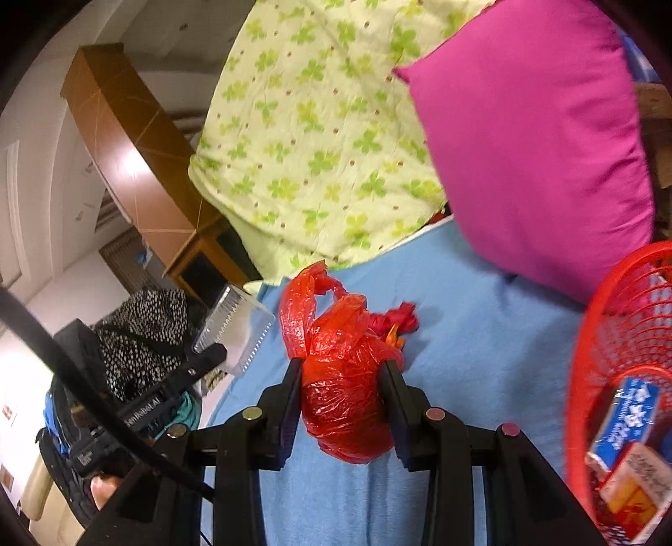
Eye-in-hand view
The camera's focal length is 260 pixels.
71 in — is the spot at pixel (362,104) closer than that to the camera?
yes

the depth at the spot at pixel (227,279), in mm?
1124 mm

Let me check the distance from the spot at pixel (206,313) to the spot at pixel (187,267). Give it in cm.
26.6 cm

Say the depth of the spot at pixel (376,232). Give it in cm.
83.3 cm

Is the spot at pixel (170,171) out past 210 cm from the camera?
no

